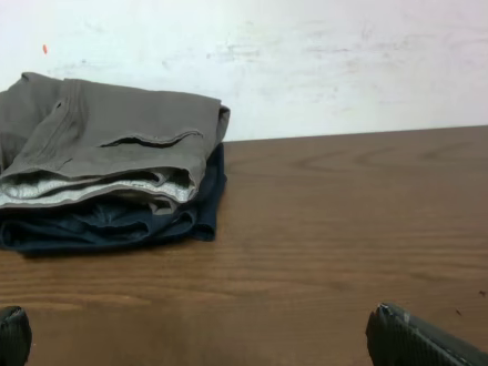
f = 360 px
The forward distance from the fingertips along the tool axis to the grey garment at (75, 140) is 33.5 centimetres.
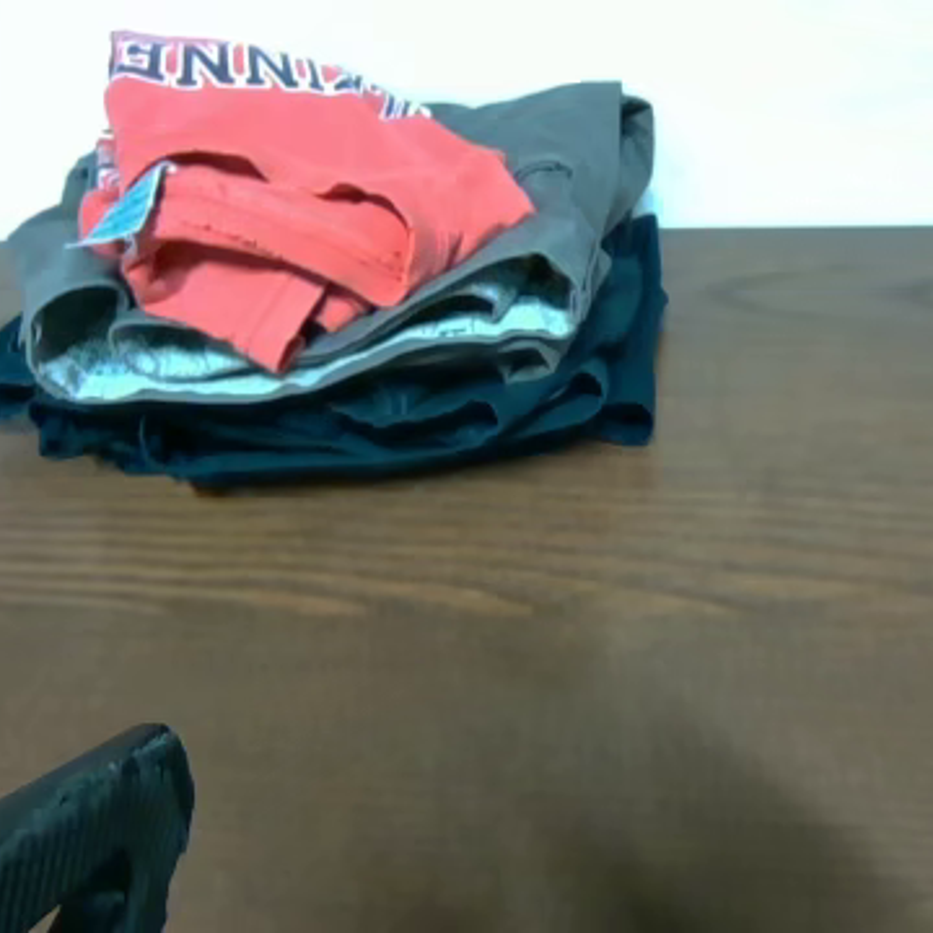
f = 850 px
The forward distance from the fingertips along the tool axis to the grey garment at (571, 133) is 37.0 centimetres.
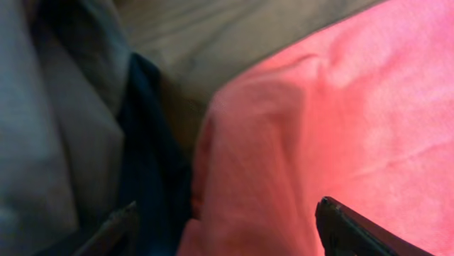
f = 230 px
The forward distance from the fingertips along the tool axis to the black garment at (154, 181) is 2.4 centimetres.
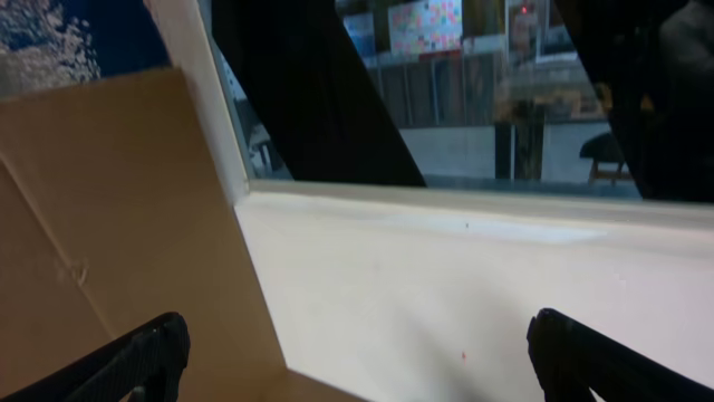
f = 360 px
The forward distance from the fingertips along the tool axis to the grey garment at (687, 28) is 23.1 centimetres.
